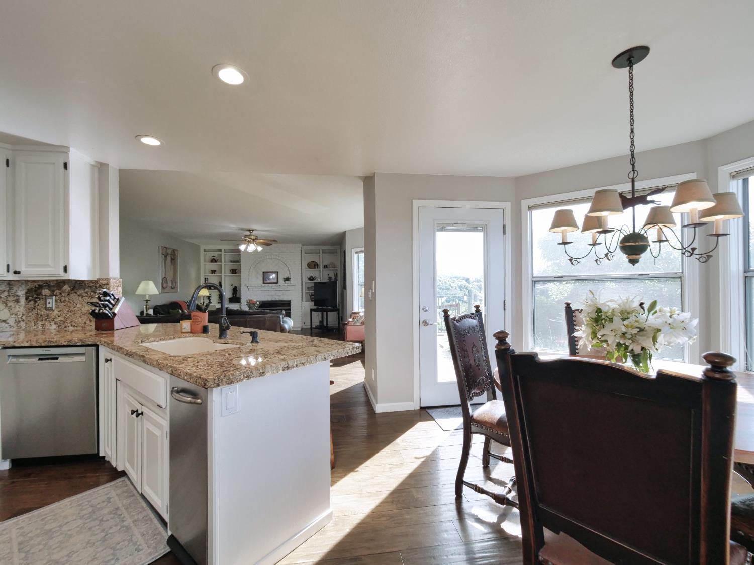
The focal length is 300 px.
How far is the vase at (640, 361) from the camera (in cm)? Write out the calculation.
Opposite edges: (646, 349), (646, 373)
True size: about 13.5 cm
Size in pixels = 373 - 349 = 24 px
Distance = focal length * true size / size in pixels = 300 * 13.5 / 24 = 168.8 cm
